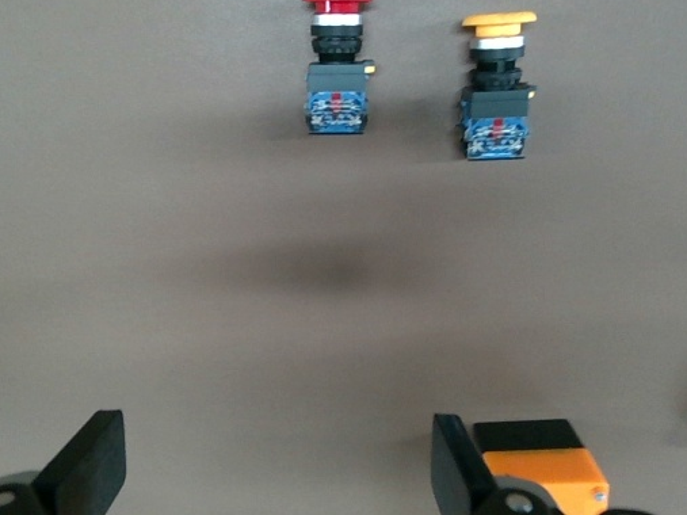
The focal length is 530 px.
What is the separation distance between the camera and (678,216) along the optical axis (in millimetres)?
343

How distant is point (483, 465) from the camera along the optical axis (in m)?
0.124

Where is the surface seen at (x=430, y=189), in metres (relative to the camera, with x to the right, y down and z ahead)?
(0.055, -0.044, 0.340)

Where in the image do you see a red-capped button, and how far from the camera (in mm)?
(338, 60), 292 mm

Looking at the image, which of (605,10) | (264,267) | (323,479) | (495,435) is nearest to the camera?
(605,10)

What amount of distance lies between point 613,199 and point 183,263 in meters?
0.288

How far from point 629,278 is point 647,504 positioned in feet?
0.649

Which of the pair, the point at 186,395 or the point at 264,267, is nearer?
the point at 264,267

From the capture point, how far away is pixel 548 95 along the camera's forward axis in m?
0.318

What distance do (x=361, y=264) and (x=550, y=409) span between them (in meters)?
0.182

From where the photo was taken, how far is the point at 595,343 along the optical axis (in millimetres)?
377

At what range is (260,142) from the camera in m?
0.331

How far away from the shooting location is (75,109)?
32.5cm

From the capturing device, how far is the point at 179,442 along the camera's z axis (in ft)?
1.373

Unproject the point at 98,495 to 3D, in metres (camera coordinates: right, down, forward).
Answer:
(-0.063, 0.061, 0.132)

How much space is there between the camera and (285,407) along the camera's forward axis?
403mm

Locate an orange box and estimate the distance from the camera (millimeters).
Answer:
(538,470), 355 millimeters

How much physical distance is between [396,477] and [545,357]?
0.151 metres

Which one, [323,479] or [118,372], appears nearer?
[118,372]
